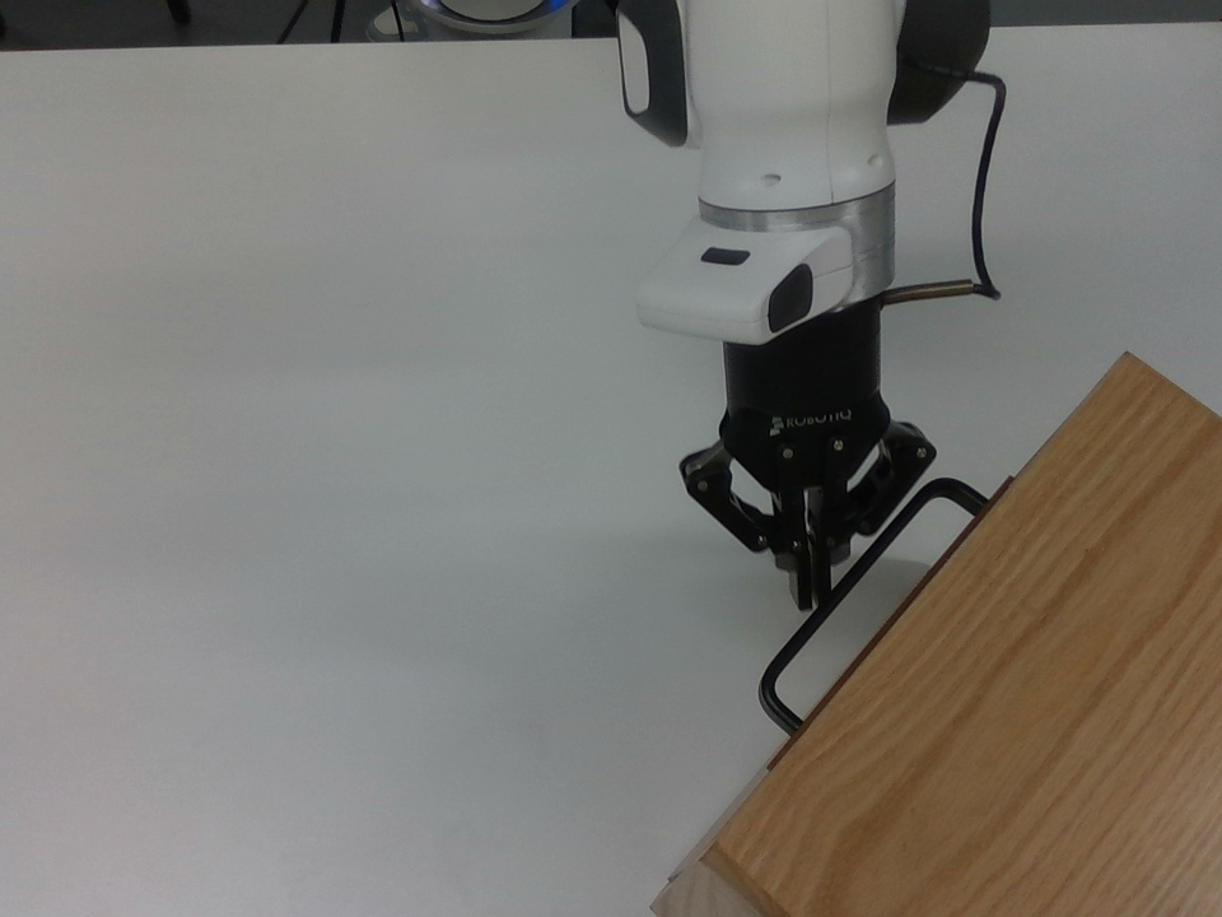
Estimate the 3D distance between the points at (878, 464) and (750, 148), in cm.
19.4
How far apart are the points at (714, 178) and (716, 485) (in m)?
0.155
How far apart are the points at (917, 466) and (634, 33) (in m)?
0.252
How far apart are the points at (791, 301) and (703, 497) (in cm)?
13.2
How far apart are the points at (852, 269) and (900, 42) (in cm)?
12.8
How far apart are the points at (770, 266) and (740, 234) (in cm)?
3.0
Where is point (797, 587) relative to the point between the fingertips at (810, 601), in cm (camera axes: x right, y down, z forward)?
-0.9, -0.9, -1.4
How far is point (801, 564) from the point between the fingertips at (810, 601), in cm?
3.4
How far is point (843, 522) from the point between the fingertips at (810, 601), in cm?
5.8
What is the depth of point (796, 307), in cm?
47.9
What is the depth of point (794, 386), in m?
0.522
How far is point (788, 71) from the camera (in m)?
0.454
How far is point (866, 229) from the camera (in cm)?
49.0
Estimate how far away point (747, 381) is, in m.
0.536
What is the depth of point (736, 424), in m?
0.558
